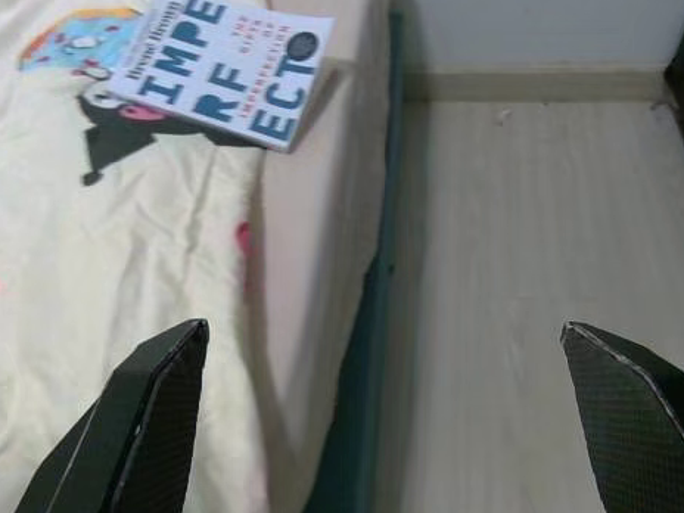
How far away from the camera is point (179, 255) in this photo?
17.96 inches

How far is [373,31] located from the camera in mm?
771

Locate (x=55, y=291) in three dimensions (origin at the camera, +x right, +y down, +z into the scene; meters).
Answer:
(-0.209, 0.026, 0.441)

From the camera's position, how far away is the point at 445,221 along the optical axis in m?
1.01

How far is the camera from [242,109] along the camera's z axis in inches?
23.10

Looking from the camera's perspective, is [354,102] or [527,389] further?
[527,389]

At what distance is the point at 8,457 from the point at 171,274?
15.6 centimetres

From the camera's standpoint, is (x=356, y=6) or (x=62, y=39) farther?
(x=356, y=6)

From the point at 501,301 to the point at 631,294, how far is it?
188 millimetres

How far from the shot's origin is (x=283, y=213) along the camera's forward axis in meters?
0.54

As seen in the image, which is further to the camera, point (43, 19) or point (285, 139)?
point (43, 19)

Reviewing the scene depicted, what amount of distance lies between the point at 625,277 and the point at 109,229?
0.76 m

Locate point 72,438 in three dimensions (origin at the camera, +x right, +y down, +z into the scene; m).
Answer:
(-0.034, 0.023, 0.077)

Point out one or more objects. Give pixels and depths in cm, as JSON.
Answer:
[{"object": "book", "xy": [221, 62], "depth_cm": 60.6}]

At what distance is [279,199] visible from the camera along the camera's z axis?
0.55 metres

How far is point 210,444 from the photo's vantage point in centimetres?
38.3

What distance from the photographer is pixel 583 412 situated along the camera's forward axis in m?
0.11

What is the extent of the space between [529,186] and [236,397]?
2.569ft
